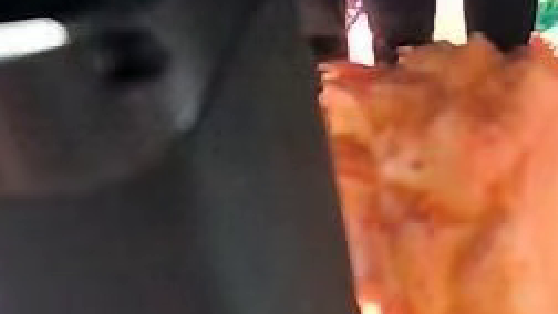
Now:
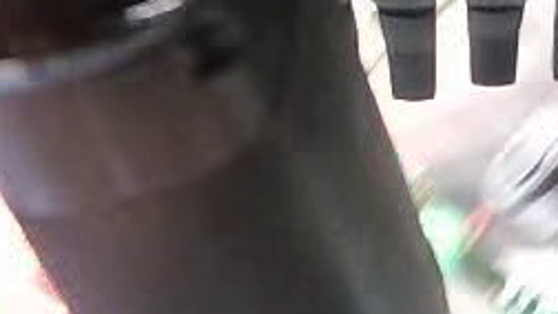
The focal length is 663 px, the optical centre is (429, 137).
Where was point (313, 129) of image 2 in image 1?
on the gripper
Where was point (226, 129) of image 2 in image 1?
on the gripper
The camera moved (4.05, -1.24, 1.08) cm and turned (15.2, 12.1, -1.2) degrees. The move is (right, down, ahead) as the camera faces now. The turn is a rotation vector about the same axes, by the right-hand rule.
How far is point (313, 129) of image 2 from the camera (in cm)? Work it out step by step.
In image 1: it moves with the camera, so can't triangulate
Depth by eye ~ 6.5 cm
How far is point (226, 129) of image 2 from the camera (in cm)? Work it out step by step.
In image 1: it moves with the camera, so can't triangulate
Depth by eye ~ 5.7 cm
